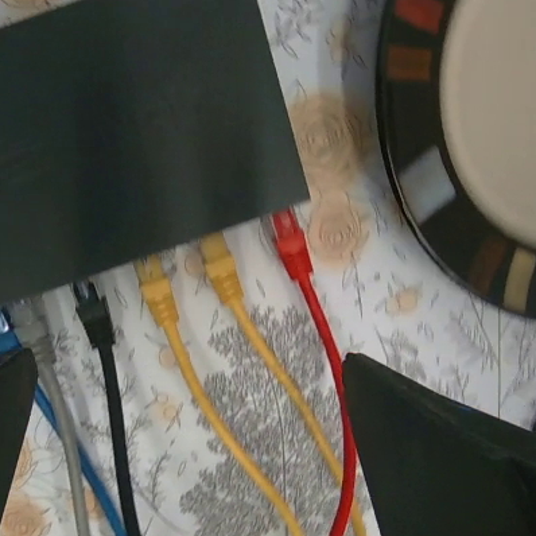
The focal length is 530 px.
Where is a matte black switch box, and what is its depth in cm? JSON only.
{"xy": [108, 129], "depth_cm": 20.2}
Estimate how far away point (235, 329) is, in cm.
25.7
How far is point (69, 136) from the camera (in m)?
0.202
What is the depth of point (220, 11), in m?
0.194
